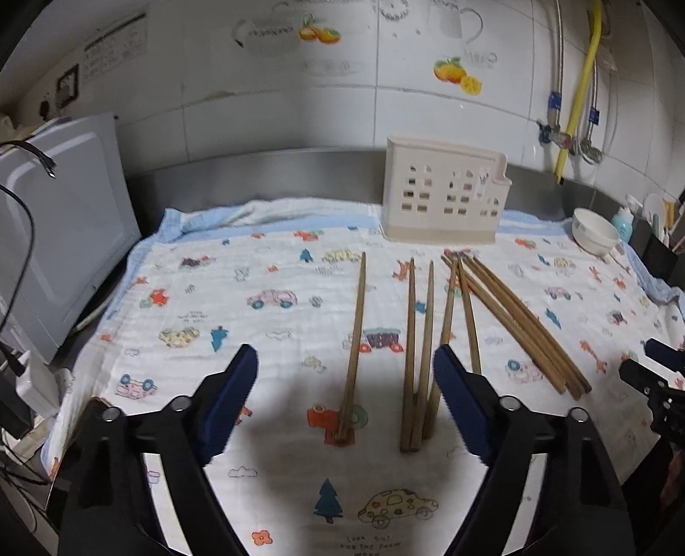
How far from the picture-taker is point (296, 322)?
0.257m

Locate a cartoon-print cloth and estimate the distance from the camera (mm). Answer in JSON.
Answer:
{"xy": [273, 308], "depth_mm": 270}

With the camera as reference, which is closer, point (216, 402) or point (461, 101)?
point (216, 402)

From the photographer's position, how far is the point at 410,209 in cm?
35.3

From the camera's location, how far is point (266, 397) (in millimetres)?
191

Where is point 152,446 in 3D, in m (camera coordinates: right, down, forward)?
(-0.056, 0.049, 0.052)

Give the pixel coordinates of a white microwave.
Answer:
(49, 238)

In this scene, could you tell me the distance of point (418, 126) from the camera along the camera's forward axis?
1.317 feet

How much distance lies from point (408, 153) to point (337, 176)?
14.7 centimetres

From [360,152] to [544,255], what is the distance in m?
0.355

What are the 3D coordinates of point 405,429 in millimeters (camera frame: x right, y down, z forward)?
(45, 109, 168)

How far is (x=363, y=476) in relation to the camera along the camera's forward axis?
5.63 inches

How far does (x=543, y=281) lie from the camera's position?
1.016ft

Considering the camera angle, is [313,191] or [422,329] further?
[313,191]

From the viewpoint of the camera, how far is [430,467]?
14.6 cm

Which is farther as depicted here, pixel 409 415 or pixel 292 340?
pixel 292 340

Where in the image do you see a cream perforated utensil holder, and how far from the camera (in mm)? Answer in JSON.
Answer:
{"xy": [444, 199], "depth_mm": 339}

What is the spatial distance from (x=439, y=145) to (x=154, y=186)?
48.5 centimetres

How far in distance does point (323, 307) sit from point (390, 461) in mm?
163

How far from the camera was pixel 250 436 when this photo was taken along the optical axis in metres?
0.162
